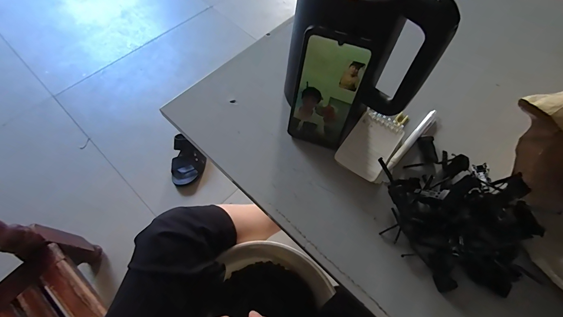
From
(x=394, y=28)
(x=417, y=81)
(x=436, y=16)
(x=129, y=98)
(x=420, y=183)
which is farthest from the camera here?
(x=129, y=98)

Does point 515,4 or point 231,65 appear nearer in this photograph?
point 231,65

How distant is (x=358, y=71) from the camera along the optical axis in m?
0.322

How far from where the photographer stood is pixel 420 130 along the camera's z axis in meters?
0.444

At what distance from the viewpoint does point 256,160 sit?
42.2cm

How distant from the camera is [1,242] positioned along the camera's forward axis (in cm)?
51.0

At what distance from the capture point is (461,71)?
76.5 centimetres

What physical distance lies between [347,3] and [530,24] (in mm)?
652

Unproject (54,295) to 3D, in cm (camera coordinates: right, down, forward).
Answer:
(-44.4, 26.9, 55.5)

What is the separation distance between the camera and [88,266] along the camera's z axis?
840 millimetres

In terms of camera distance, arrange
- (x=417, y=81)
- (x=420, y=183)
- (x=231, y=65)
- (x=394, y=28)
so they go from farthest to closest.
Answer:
(x=231, y=65) → (x=420, y=183) → (x=417, y=81) → (x=394, y=28)

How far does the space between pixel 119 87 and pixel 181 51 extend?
0.356 meters

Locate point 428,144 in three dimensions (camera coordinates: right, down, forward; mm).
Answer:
(224, -21, 431)

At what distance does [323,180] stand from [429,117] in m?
0.208

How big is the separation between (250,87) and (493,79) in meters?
0.640

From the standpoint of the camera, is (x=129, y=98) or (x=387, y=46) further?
(x=129, y=98)

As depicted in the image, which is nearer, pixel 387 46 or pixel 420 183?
pixel 387 46

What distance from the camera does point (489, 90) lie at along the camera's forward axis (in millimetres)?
723

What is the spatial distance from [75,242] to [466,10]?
115.9 centimetres

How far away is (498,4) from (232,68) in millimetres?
681

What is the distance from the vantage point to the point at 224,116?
452 millimetres

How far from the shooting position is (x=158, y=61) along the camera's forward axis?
1.231m

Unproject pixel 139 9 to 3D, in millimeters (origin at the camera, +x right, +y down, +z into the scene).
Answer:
(-675, -710, 1350)
